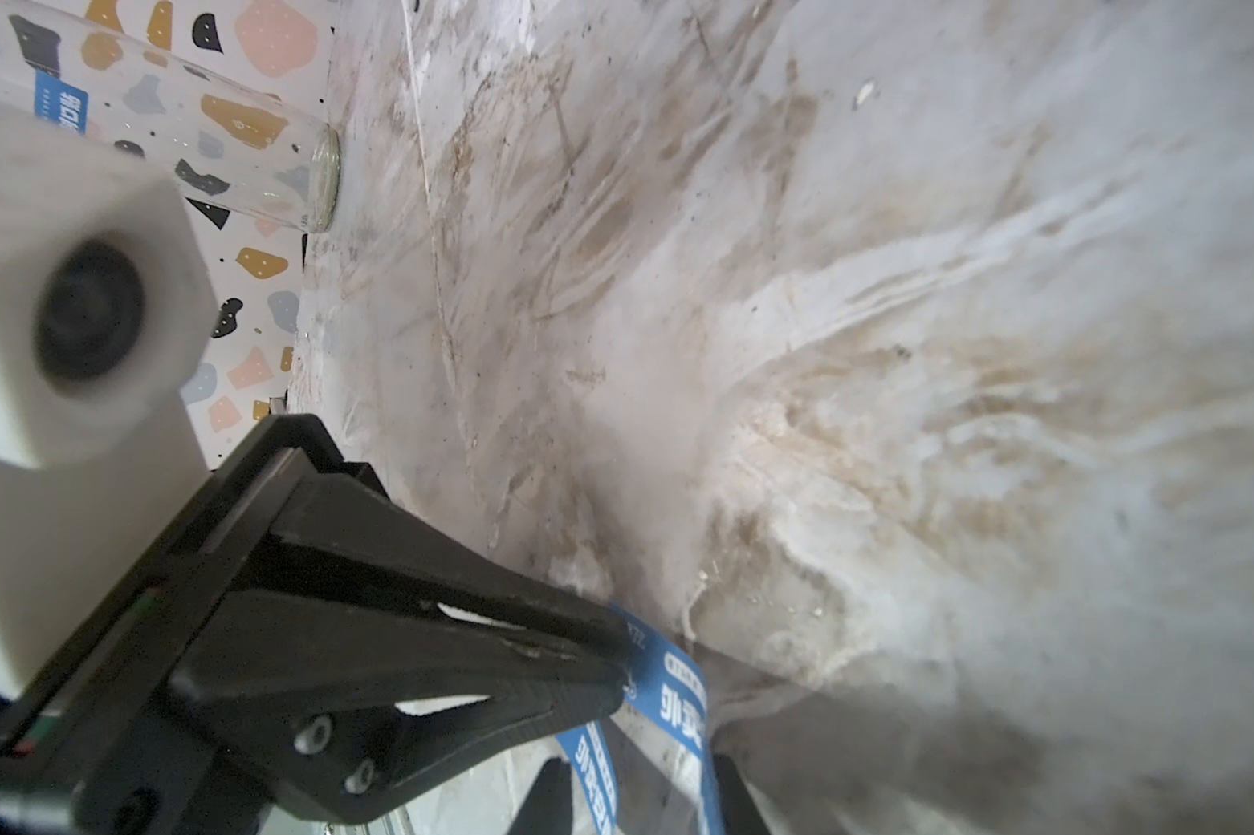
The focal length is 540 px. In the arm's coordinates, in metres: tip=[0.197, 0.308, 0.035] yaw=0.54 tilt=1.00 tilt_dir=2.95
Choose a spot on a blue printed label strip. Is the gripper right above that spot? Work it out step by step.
Blue printed label strip: at (666, 687)
Going straight down, the gripper lands at: (717, 758)
Offset right in the picture ≈ -0.012 m
Offset up in the picture ≈ 0.012 m
Picture right, in the arm's axes = (cos(yaw), sin(yaw)) = (cos(0.54), sin(0.54)) = (0.858, 0.514)
Picture up, in the arm's axes = (-sin(yaw), cos(yaw)) = (-0.514, 0.858)
Move = offset right * picture right + offset up * picture up = -0.012 * (0.858, 0.514) + 0.012 * (-0.514, 0.858) = (-0.016, 0.004) m
Target = tip + move = (0.197, 0.308) + (-0.016, 0.004) = (0.181, 0.312) m
Distance to move = sqrt((-0.016)^2 + 0.004^2) = 0.016 m
Lined up (within 0.02 m)? 0.016 < 0.02, so yes
